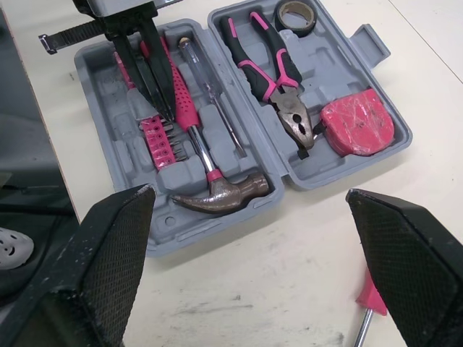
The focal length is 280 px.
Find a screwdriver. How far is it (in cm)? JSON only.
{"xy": [369, 299], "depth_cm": 20.5}
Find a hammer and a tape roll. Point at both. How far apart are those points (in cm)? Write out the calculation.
Hammer: at (227, 198), depth ≈ 21.4 cm
Tape roll: at (282, 12), depth ≈ 28.6 cm
Gap in the image plane ≈ 19.1 cm
Depth gap = 28.6 - 21.4 = 7.2 cm
Total distance = sqrt(gap in the image plane^2 + depth gap^2) = sqrt(19.1^2 + 7.2^2) = 20.4 cm
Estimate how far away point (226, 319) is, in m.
0.202
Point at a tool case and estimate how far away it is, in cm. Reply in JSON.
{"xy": [335, 64], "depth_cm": 27.1}
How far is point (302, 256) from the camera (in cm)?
22.0
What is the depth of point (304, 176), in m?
0.233
